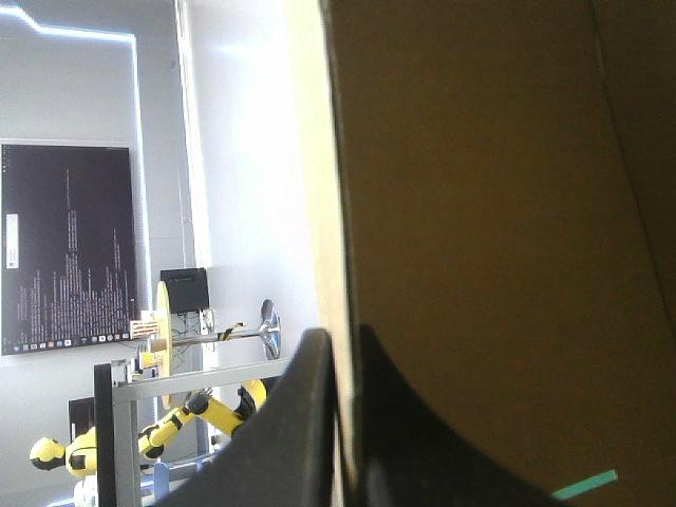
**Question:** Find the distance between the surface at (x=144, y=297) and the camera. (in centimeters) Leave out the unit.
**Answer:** 503.5

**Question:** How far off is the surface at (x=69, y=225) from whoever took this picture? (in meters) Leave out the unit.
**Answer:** 4.799

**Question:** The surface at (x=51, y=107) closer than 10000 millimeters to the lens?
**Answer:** yep

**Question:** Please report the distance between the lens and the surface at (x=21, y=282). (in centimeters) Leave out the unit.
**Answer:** 459.3

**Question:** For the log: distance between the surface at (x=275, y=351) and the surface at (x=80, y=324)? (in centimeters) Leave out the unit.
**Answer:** 238.4

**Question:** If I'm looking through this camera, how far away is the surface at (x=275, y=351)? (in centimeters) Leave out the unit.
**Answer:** 337.6

